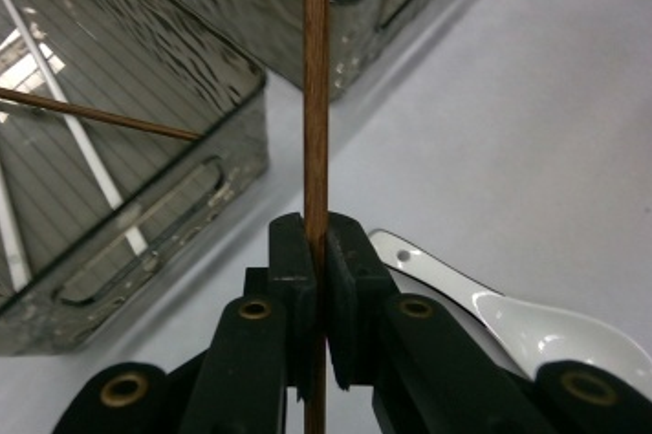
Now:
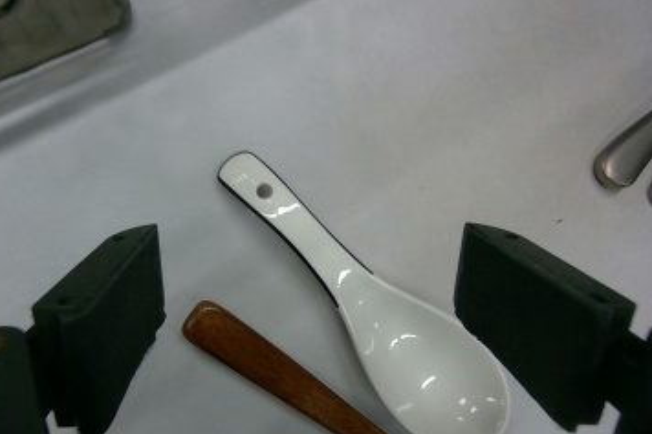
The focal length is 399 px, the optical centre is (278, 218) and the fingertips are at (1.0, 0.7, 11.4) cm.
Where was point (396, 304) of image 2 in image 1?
[531, 313]
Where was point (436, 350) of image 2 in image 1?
[581, 344]
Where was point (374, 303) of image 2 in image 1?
[511, 315]
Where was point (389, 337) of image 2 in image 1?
[535, 341]
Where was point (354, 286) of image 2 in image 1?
[489, 305]
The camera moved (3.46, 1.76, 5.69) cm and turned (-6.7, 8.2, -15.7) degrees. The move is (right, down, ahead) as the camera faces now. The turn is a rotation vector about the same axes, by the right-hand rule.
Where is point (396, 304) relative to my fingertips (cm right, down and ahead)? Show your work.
Match in image 1: (531, 313)
Lens distortion: small, but the shift is too small to rely on once the turn is undone
Estimated depth: about 15.1 cm
Right of the camera = (x - centre x) * depth / focal length = (396 - 278) * 15.1 / 399 = 4.5 cm
Down from the camera = (y - centre y) * depth / focal length = (304 - 218) * 15.1 / 399 = 3.3 cm
From the fingertips = (right, down, depth) - fingertips = (4.5, 3.3, 15.1) - (1.0, 0.7, 11.4) = (3.5, 2.6, 3.7) cm
If I closed now, would that point be between the fingertips? no
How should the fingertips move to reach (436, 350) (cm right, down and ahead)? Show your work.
Match in image 1: (581, 344)
Lens distortion: small, but the shift is too small to rely on once the turn is undone
Estimated depth: about 14.9 cm
Right of the camera = (x - centre x) * depth / focal length = (436 - 278) * 14.9 / 399 = 5.9 cm
Down from the camera = (y - centre y) * depth / focal length = (350 - 218) * 14.9 / 399 = 4.9 cm
From the fingertips = (right, down, depth) - fingertips = (5.9, 4.9, 14.9) - (1.0, 0.7, 11.4) = (4.9, 4.2, 3.5) cm
If I closed now, would that point be between the fingertips? no
